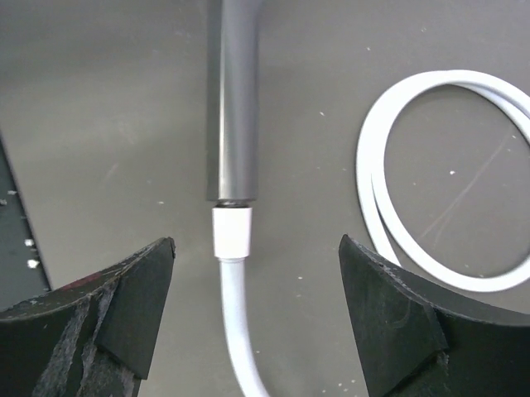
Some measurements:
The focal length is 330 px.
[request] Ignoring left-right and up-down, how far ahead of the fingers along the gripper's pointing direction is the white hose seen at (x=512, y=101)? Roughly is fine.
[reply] It's 0.25 m.
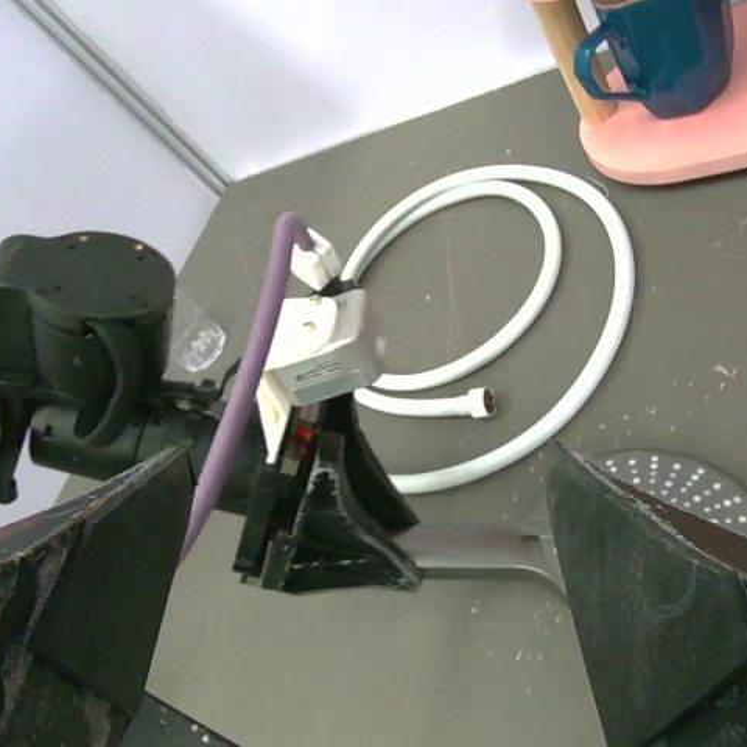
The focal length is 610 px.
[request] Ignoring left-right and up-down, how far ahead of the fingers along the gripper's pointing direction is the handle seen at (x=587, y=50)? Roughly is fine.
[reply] It's 0.36 m.
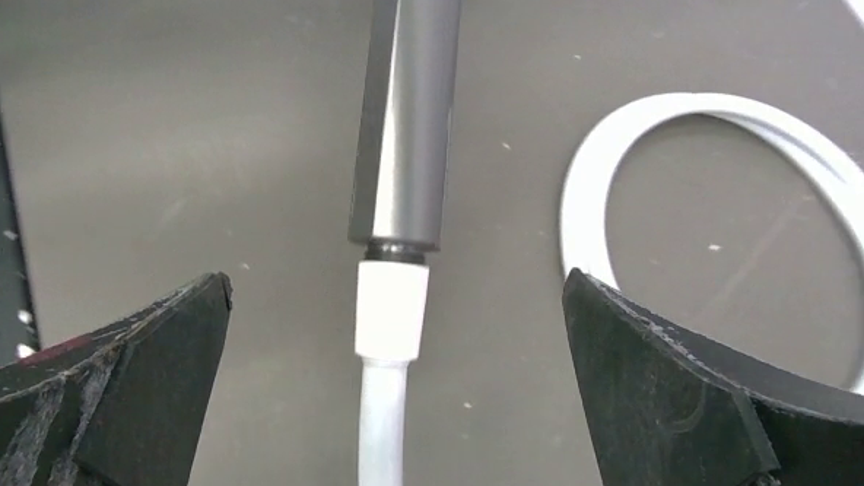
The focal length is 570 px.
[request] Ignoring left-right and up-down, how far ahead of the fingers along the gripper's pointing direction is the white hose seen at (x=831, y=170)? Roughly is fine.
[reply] It's 0.21 m.
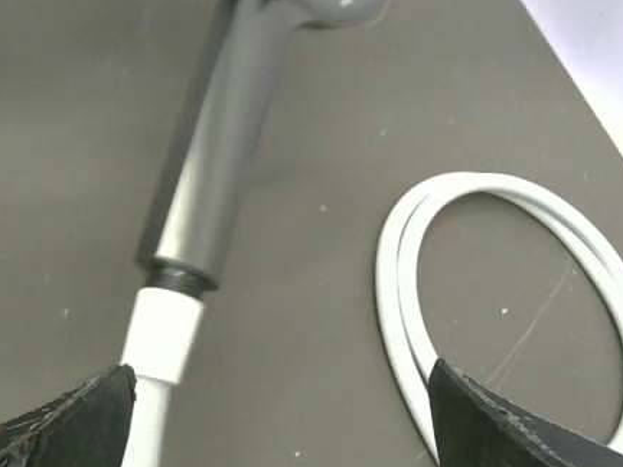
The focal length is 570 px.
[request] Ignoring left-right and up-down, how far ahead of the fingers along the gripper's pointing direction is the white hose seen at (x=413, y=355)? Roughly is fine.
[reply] It's 0.12 m.
